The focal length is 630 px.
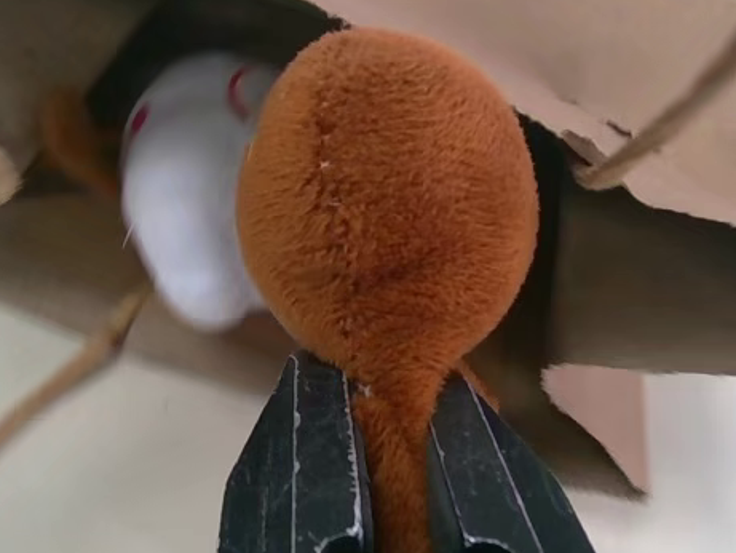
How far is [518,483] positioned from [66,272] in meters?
0.128

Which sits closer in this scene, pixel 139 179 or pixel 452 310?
pixel 452 310

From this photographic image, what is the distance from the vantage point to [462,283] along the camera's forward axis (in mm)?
81

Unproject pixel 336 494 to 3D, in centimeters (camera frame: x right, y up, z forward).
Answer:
(-0.3, -2.2, 6.2)

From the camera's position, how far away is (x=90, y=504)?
0.126 m

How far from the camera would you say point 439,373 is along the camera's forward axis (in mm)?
80

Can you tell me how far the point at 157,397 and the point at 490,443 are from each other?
0.097m

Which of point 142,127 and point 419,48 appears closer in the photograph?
point 419,48

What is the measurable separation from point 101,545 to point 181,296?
0.053m

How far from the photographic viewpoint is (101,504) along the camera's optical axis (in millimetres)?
127

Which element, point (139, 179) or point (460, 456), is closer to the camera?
point (460, 456)

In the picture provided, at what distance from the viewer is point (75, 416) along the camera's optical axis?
0.444 ft

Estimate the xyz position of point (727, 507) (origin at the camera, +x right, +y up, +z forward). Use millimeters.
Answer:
(100, -64, 182)

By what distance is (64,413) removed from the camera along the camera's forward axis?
0.135 meters

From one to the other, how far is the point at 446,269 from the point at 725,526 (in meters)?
0.147

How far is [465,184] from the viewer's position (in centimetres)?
8.1

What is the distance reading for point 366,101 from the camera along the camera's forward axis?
80mm

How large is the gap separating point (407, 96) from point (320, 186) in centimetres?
1.6

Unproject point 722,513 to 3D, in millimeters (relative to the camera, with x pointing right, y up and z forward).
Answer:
(97, -65, 180)

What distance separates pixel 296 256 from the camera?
0.081 m

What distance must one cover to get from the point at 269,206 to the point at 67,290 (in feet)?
0.307
